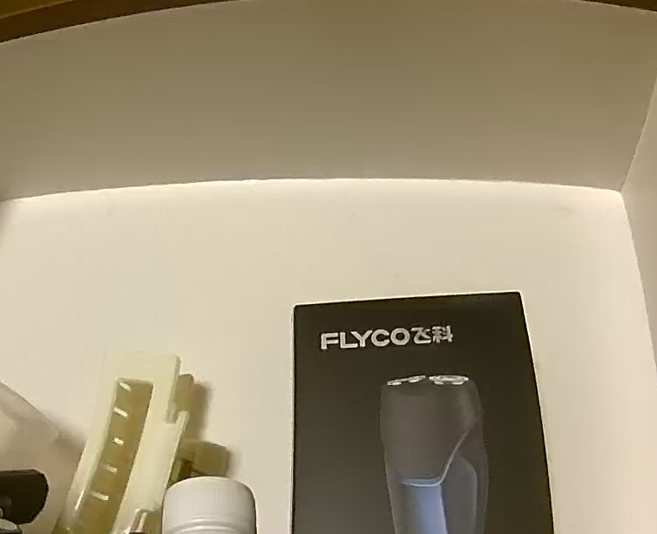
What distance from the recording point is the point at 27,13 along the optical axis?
0.231 metres

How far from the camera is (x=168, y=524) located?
12.8cm

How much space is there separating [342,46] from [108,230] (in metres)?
0.146

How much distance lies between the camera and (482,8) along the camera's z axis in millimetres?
223

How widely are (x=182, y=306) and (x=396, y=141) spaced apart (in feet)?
0.389

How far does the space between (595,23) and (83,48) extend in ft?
0.656

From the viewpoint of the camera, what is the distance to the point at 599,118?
0.848ft

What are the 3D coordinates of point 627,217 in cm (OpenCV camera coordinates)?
(14.1, -2.8, 28.4)

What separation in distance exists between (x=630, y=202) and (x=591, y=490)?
134mm

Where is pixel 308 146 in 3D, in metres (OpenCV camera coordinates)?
(-0.008, -0.054, 0.292)

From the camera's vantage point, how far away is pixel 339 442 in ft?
0.627

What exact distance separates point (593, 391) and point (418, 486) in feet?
0.331

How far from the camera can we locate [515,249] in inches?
10.99

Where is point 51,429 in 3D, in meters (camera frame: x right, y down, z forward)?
(-0.113, 0.065, 0.243)

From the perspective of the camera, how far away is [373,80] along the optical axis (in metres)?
0.257

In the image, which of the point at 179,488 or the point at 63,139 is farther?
the point at 63,139

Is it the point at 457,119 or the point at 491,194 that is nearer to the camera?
the point at 457,119

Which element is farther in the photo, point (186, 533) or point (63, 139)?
point (63, 139)

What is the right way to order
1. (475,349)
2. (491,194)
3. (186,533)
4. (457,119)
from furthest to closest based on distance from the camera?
(491,194), (457,119), (475,349), (186,533)

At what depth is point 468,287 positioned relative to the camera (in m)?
0.270

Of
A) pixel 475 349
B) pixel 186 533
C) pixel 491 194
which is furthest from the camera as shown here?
pixel 491 194

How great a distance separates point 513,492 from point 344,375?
64 millimetres

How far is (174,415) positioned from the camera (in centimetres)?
22.2
